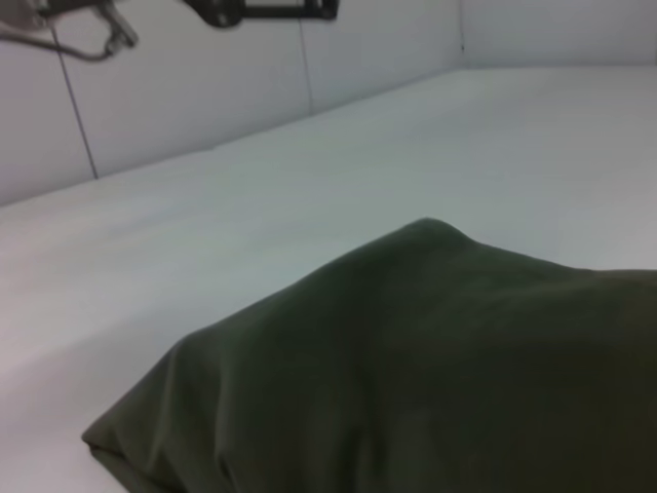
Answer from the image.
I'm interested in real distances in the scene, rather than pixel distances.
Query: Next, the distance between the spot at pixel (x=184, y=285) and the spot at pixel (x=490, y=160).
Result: 35.1 cm
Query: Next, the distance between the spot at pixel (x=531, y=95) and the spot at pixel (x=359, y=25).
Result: 33.0 cm
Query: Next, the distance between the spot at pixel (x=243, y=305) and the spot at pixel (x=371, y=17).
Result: 82.1 cm
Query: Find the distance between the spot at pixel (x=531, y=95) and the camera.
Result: Estimated at 92.5 cm.
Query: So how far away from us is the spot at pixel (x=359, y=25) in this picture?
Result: It's 107.6 cm away.
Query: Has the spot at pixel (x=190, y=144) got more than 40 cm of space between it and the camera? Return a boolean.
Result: true
